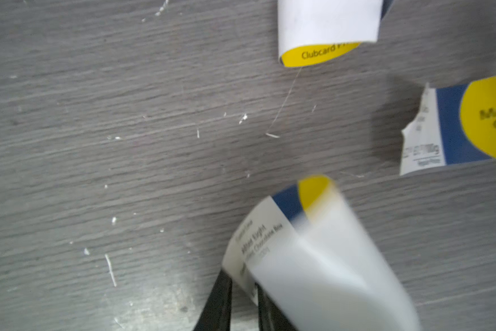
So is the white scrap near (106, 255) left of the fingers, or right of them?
Left
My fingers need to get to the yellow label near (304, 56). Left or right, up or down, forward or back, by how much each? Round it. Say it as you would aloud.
Three centimetres right; nine centimetres up; four centimetres forward
